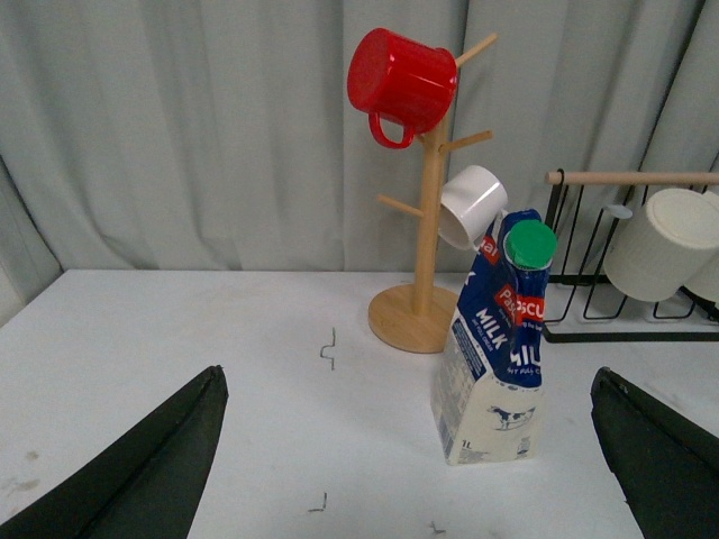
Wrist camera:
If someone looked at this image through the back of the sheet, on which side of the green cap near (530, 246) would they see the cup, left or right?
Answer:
right
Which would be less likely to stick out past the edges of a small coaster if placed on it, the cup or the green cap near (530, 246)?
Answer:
the green cap
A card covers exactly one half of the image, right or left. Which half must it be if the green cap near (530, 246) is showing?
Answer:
left
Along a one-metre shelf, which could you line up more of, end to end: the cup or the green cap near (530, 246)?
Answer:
the green cap
